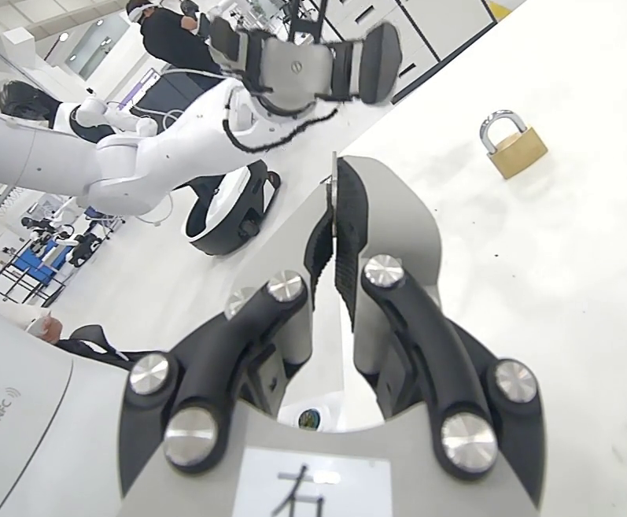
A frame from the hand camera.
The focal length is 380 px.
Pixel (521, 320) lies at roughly 264 mm from the camera.
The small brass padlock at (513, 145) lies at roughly 314 mm from the camera.
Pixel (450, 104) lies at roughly 469 mm from the camera.
